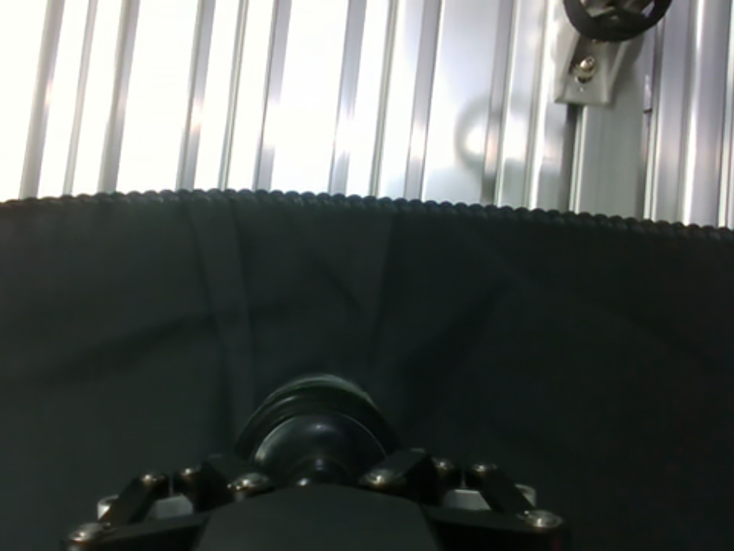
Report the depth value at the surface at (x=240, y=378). Approx. 34 centimetres.
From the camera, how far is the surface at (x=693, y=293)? Approx. 37 centimetres.
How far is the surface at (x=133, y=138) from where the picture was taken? Approx. 35 centimetres.
